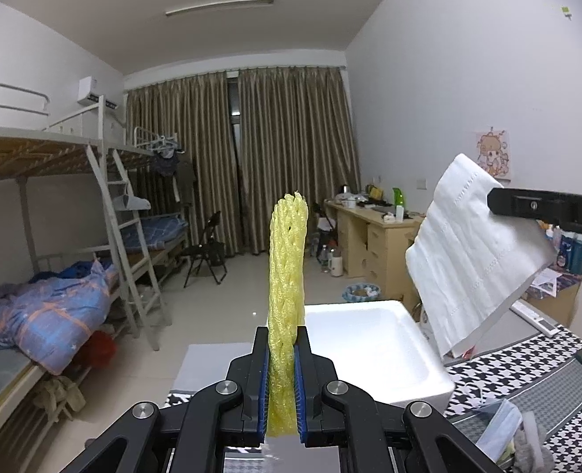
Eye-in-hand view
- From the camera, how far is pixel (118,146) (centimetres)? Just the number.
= 174.4
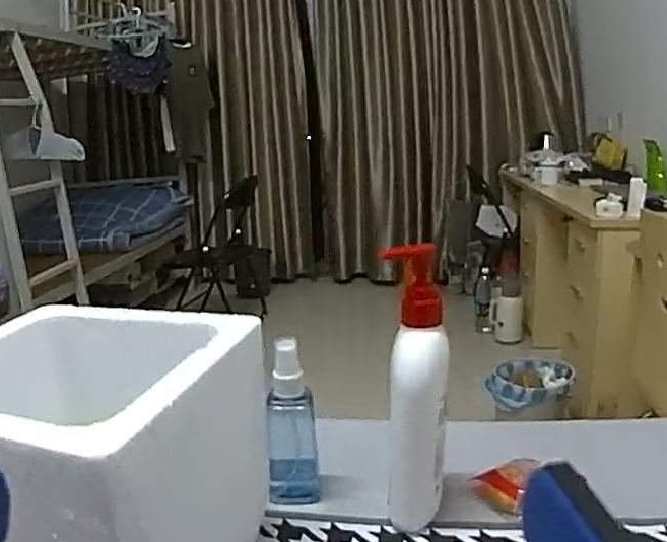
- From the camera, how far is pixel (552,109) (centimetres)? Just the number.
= 361.5
